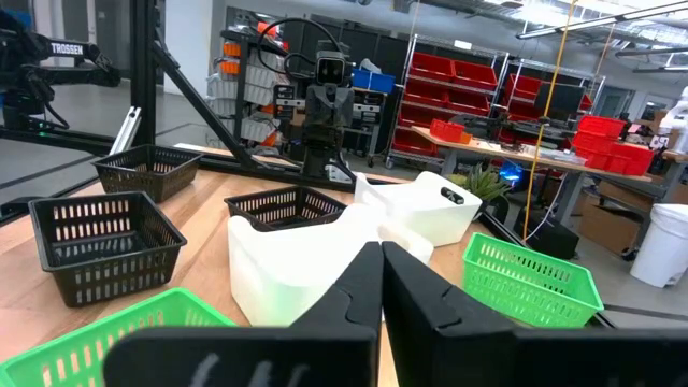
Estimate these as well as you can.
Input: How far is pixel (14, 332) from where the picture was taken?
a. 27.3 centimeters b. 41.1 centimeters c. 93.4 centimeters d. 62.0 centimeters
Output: a
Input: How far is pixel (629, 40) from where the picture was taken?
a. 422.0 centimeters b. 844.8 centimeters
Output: a
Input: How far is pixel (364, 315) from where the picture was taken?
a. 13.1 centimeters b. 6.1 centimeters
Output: b
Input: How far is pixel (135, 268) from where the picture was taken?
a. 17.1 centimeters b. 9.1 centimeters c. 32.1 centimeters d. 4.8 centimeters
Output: c
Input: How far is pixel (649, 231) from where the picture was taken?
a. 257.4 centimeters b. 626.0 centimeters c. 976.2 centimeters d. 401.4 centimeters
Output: a
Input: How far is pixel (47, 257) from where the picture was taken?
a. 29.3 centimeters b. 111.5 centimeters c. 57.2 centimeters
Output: a
